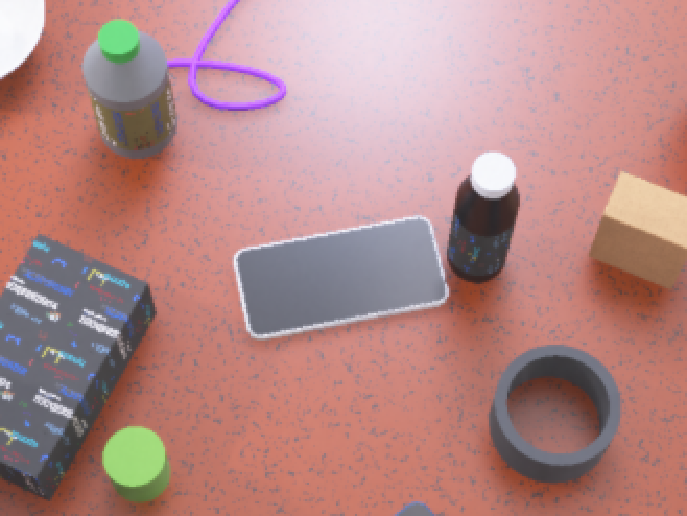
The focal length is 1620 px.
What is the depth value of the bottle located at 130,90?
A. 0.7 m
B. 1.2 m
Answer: B
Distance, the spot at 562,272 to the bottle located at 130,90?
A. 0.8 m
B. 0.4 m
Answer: B
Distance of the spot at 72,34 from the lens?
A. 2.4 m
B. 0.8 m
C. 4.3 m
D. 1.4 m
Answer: D
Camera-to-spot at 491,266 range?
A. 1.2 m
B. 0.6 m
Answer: A
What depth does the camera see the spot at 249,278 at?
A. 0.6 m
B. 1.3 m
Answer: B
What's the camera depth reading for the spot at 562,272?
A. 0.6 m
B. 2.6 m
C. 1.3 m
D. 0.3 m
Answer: C
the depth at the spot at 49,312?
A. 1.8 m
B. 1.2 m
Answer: B
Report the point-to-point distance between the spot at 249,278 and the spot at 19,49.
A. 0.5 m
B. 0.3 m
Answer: B
